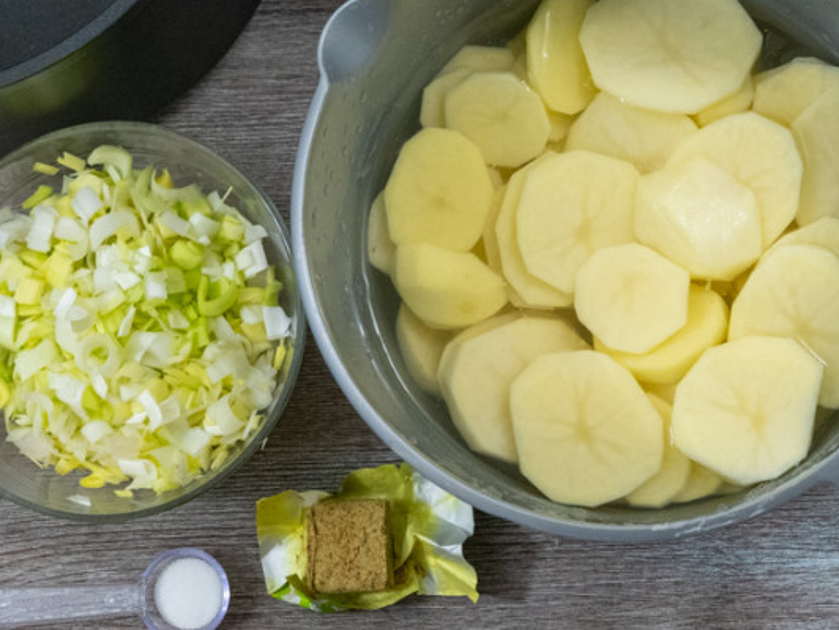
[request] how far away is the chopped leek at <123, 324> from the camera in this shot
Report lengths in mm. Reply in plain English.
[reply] The camera is separated from the chopped leek at <123, 324> by 591 millimeters.
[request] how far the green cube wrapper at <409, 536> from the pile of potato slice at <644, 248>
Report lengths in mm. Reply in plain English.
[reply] The vector from the green cube wrapper at <409, 536> to the pile of potato slice at <644, 248> has a length of 142 millimeters.
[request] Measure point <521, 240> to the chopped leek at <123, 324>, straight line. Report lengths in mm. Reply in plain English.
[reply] distance from point <521, 240> to the chopped leek at <123, 324> is roughly 149 millimeters
